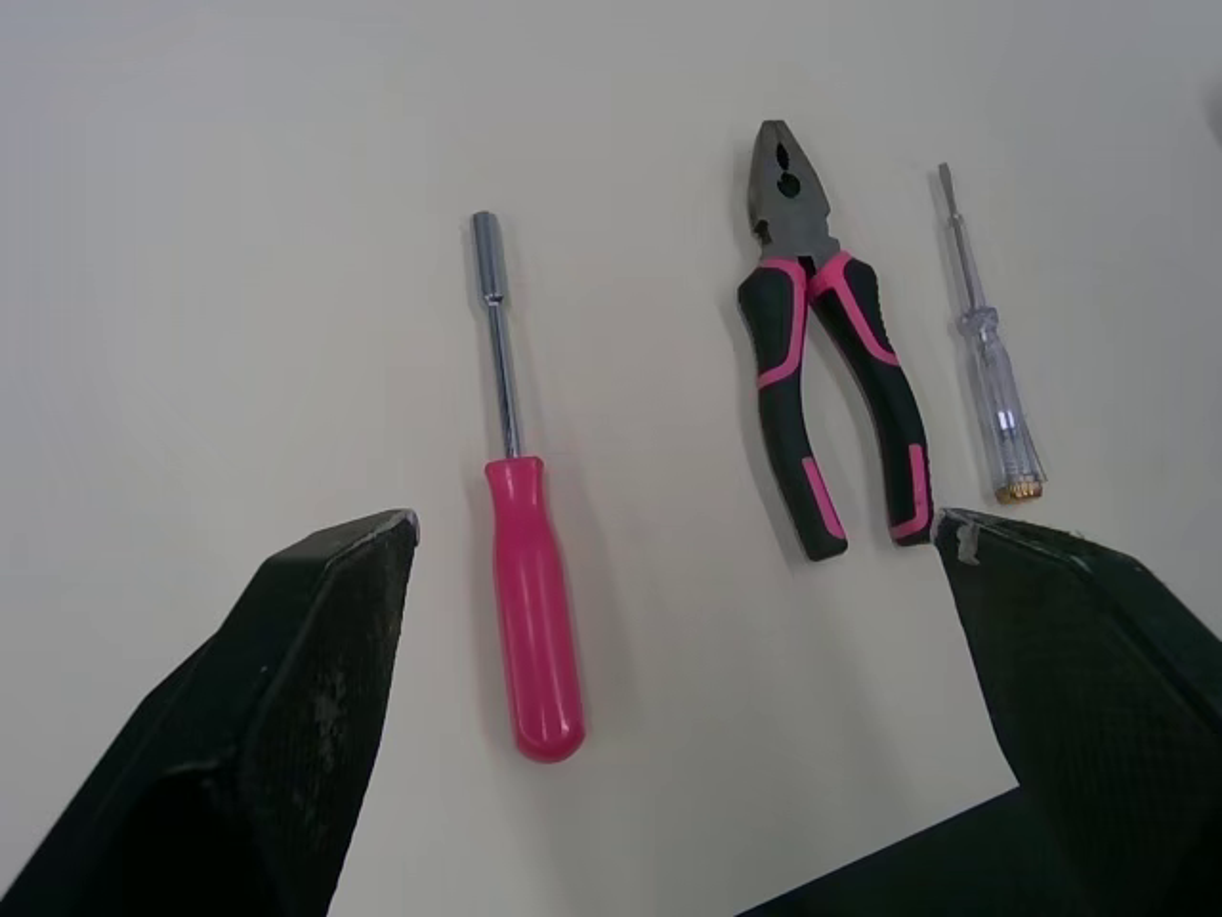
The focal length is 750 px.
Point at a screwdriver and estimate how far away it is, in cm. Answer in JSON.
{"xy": [537, 635], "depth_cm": 21.5}
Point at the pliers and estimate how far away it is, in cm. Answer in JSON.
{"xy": [804, 268], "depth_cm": 25.7}
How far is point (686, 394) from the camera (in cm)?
25.6
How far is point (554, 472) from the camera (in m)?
0.246
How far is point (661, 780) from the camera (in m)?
0.227
